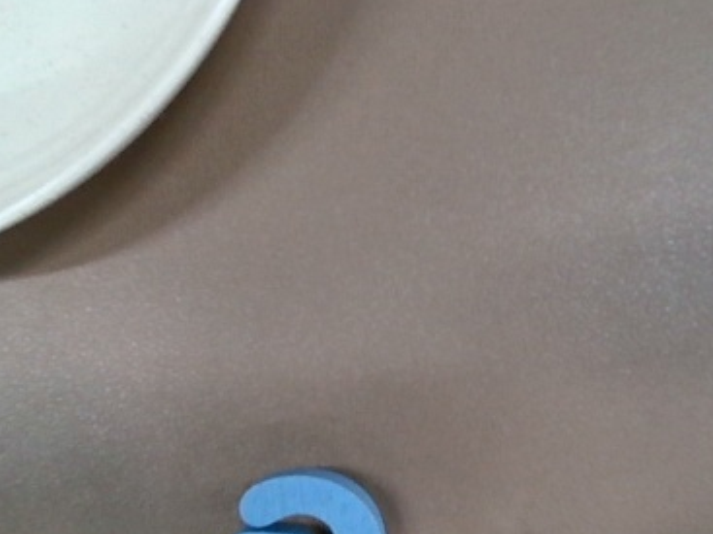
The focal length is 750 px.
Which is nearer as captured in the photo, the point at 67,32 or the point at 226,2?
the point at 226,2

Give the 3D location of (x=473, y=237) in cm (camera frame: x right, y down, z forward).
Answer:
(2.4, -0.6, 15.2)

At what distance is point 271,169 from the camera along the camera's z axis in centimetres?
15.9

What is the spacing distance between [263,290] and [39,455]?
0.060 meters

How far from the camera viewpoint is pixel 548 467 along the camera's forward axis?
0.478ft

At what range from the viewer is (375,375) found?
152 millimetres

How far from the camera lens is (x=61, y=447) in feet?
0.525

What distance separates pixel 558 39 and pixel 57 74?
0.342ft

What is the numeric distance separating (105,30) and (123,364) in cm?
7.0

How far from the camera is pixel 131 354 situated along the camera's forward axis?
0.160 m

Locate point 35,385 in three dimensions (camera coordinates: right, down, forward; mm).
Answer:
(-68, 25, 162)

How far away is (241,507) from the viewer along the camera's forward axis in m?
0.147

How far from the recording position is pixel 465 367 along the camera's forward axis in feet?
0.491

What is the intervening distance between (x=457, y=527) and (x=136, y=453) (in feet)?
0.224

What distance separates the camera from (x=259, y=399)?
0.509 feet

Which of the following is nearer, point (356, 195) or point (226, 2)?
point (226, 2)

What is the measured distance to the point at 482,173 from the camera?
153 millimetres

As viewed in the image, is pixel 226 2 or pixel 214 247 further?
pixel 214 247

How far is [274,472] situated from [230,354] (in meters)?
0.026

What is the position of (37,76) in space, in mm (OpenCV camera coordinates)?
(-67, -40, 164)

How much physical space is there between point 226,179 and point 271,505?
0.067 metres
